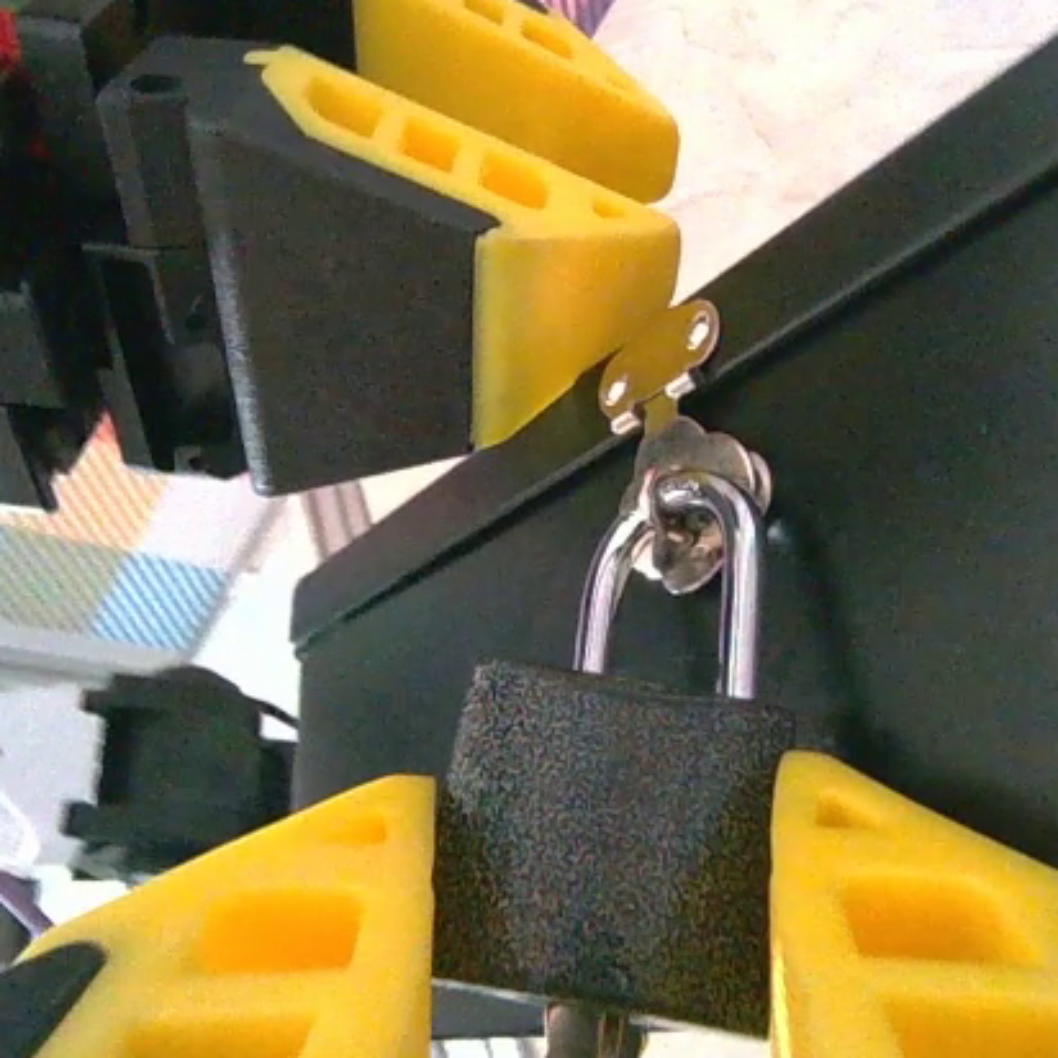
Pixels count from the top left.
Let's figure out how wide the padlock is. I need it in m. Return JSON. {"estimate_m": 0.029}
